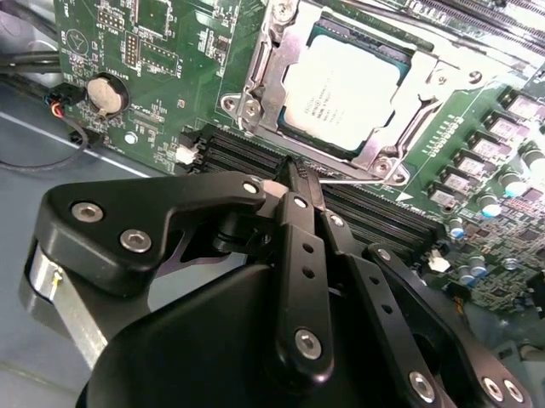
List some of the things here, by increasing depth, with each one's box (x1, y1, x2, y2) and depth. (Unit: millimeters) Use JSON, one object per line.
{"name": "black RAM slot", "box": [421, 0, 545, 54], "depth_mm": 124}
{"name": "metal CPU socket bracket", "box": [221, 0, 505, 185], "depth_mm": 136}
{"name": "cylindrical capacitor", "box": [522, 149, 545, 176], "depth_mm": 144}
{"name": "cylindrical capacitor", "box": [499, 172, 528, 198], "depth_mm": 152}
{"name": "cylindrical capacitor", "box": [478, 194, 502, 218], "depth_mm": 162}
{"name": "green motherboard", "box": [55, 0, 545, 312], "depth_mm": 165}
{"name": "cylindrical capacitor", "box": [449, 218, 465, 239], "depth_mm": 176}
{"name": "cylindrical capacitor", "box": [469, 256, 487, 277], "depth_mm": 189}
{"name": "black RAM slot", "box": [192, 126, 443, 263], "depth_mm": 193}
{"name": "cylindrical capacitor", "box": [457, 265, 475, 286], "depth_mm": 194}
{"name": "black cable", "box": [0, 51, 60, 65], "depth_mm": 194}
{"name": "black cable", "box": [0, 116, 89, 173], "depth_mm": 197}
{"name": "black cable", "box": [0, 63, 61, 74], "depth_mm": 198}
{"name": "black cable", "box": [0, 74, 50, 101], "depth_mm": 218}

